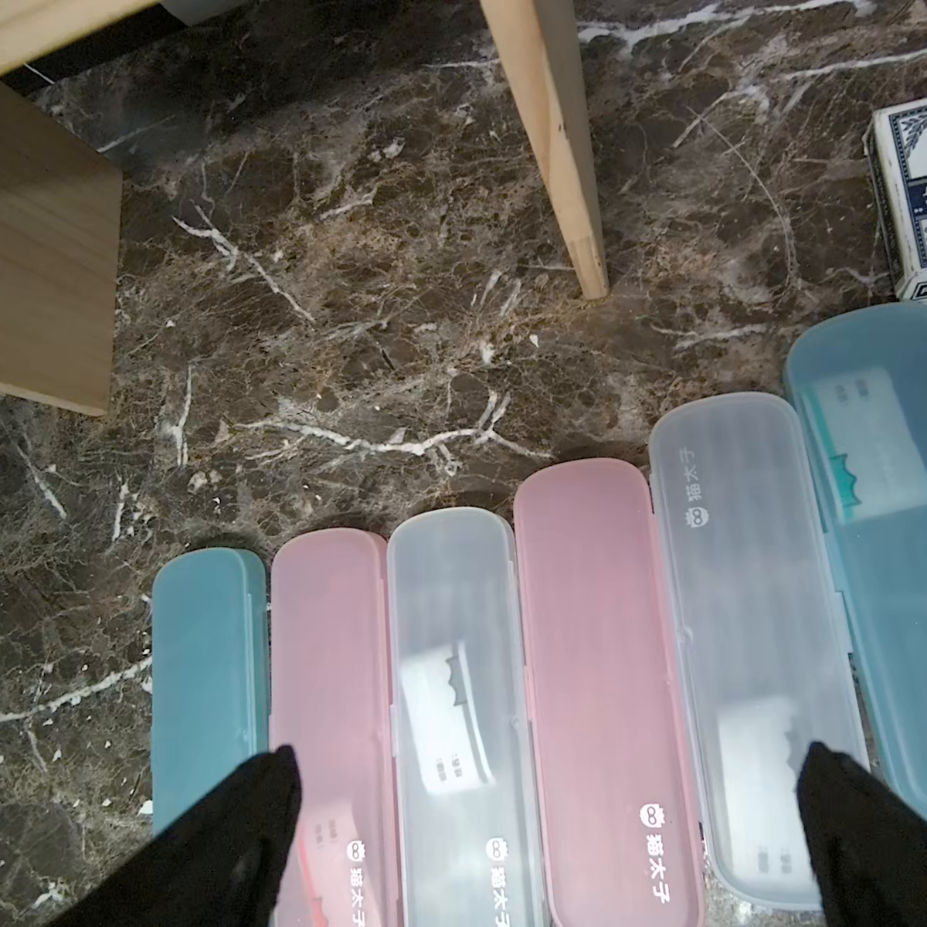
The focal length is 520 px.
Turning the image 90 degrees clockwise, in which half would the pink case at pixel (x=623, y=854) land, top or bottom? Answer: Bottom.
Would panning the wrist camera slightly right bring the pink case at pixel (x=623, y=854) nearer the image centre? Answer: Yes.
